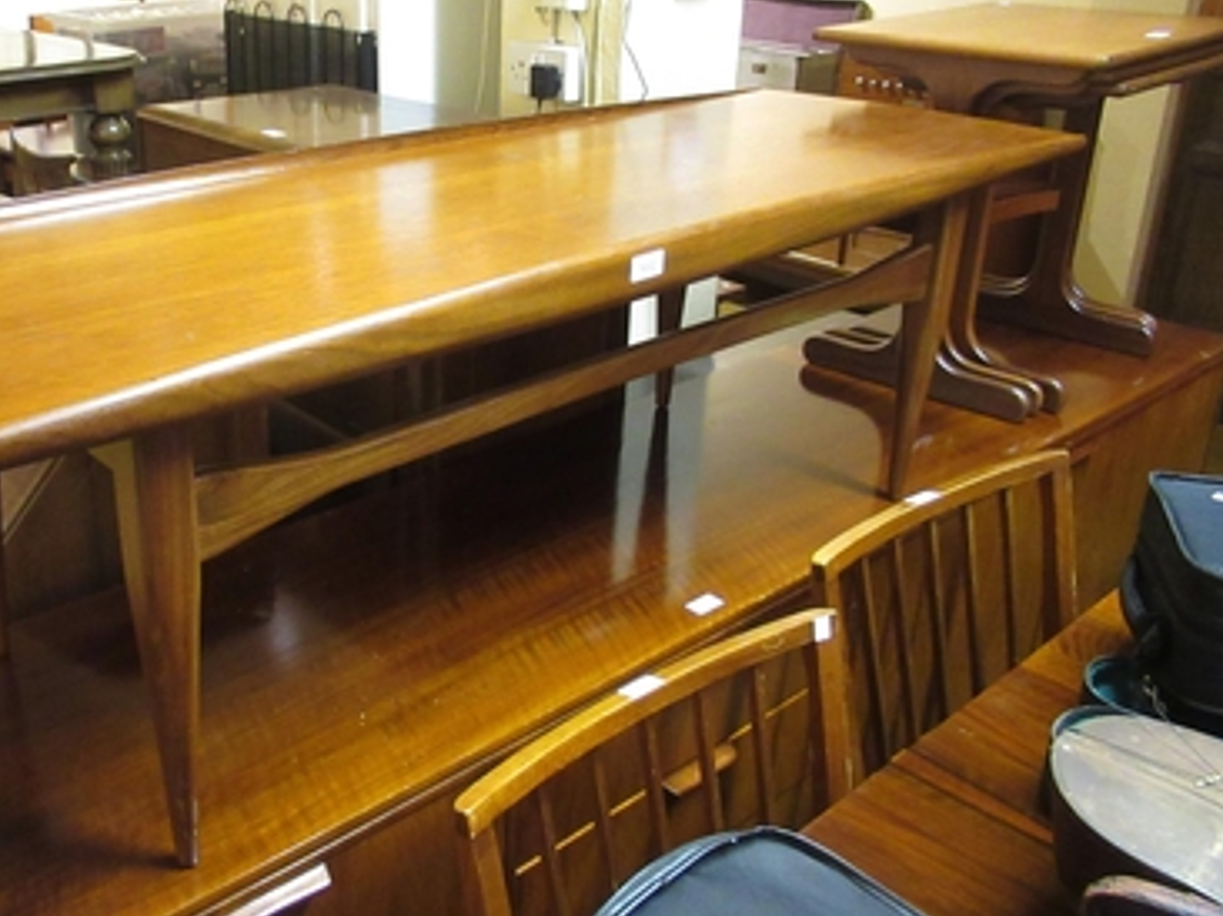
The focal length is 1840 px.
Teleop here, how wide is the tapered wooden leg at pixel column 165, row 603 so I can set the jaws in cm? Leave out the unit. 6
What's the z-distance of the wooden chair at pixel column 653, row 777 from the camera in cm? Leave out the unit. 170
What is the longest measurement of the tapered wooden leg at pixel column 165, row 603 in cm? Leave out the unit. 38
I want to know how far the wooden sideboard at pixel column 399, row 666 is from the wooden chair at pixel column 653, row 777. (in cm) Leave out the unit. 39
